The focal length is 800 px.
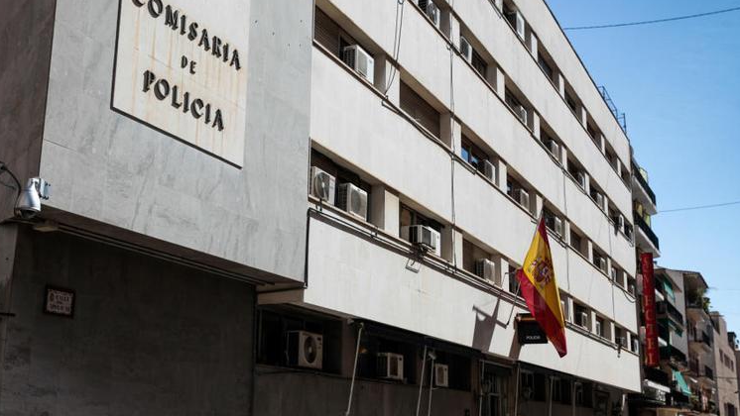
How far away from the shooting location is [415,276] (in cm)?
1568

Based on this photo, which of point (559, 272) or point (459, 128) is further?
point (559, 272)

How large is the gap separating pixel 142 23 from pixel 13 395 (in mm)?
4565

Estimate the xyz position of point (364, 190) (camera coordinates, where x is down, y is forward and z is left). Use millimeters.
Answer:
(-333, 15356, 105)

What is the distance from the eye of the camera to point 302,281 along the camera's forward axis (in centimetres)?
1201

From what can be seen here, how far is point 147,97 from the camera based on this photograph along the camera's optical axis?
9654 mm

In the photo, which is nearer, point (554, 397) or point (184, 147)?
point (184, 147)

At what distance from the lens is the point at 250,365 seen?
473 inches

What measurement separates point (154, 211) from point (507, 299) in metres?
12.9

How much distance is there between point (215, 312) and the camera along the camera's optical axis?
454 inches

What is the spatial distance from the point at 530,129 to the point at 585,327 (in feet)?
25.9

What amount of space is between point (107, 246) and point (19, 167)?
1.68m

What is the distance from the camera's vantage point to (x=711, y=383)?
7801 centimetres

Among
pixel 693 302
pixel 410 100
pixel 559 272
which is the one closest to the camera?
pixel 410 100

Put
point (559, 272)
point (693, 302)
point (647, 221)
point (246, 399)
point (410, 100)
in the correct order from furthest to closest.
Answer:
point (693, 302) > point (647, 221) > point (559, 272) > point (410, 100) > point (246, 399)

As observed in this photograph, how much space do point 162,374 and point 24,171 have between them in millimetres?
3344

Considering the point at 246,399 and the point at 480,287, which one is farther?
the point at 480,287

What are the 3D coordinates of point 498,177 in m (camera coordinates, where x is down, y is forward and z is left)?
(-0.82, 21.80, -3.49)

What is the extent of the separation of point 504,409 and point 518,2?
41.3ft

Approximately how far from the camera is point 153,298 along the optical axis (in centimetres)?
1054

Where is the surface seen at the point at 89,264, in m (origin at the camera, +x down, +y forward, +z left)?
(0.70, 9.76, 3.43)

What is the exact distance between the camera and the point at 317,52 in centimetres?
1359

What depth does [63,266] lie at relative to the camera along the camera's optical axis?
372 inches
